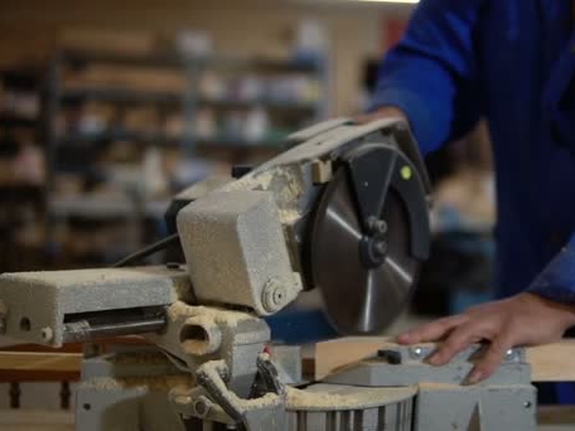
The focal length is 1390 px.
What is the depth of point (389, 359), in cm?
166.3
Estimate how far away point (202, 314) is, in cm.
161.6
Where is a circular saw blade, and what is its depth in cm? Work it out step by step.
Location: (347, 267)
Edges: (338, 172), (375, 332)
Span in pixels = sqrt((375 - 338)^2 + (332 - 172)^2) = 164 px
Real span ≈ 20.7 cm
Depth = focal length * real span / span in pixels = 1390 * 20.7 / 164 = 175.4 cm
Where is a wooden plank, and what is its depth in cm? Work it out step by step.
Location: (344, 352)
Edges: (314, 363), (389, 338)
Span in pixels = sqrt((389 - 314)^2 + (363 - 338)^2) = 79 px
Real span ≈ 9.6 cm
Depth = focal length * real span / span in pixels = 1390 * 9.6 / 79 = 168.9 cm
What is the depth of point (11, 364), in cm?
170.5
